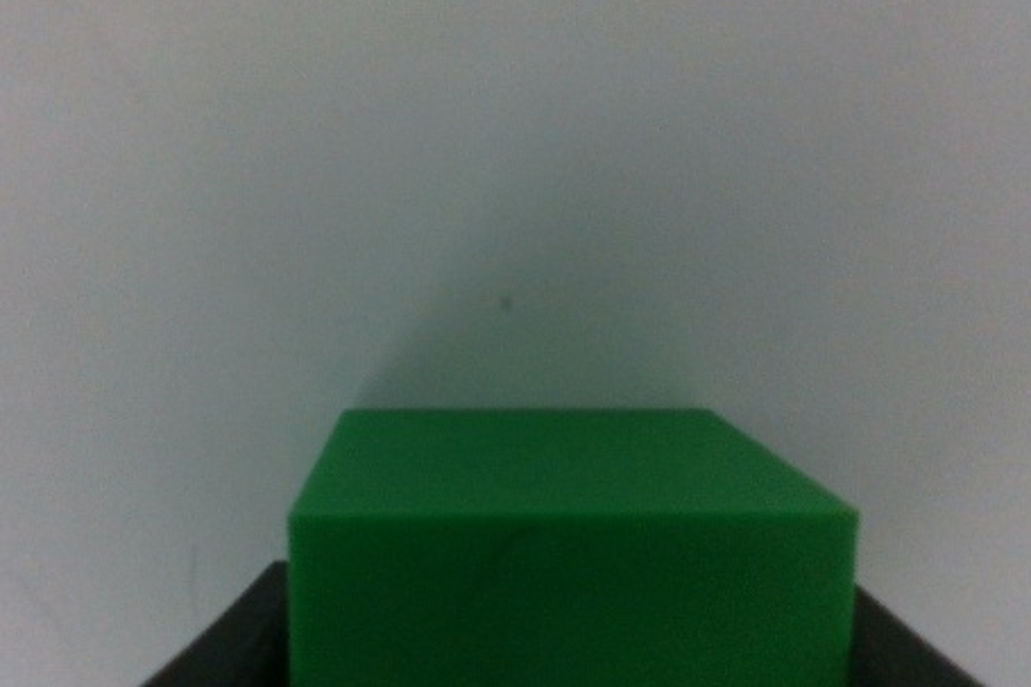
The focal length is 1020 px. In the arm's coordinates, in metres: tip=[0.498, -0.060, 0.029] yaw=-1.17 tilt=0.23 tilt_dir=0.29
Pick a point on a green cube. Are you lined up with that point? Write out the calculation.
Green cube: at (572, 595)
Going straight down, the gripper lands at: (547, 650)
Error right in the image ≈ 0.000 m
Error up in the image ≈ 0.014 m
Image right, in the arm's axes = (cos(yaw), sin(yaw)) = (cos(-1.17), sin(-1.17)) = (0.390, -0.921)
Image up, in the arm's axes = (-sin(yaw), cos(yaw)) = (0.921, 0.390)
Move = error right × image right + error up × image up = 0.000 × (0.390, -0.921) + 0.014 × (0.921, 0.390) = (0.013, 0.005) m
Target = tip + move = (0.498, -0.060) + (0.013, 0.005) = (0.511, -0.055) m
Length of the move = √(0.013² + 0.005²) = 0.014 m
Lined up (within 0.02 m)? 0.014 < 0.02, so yes
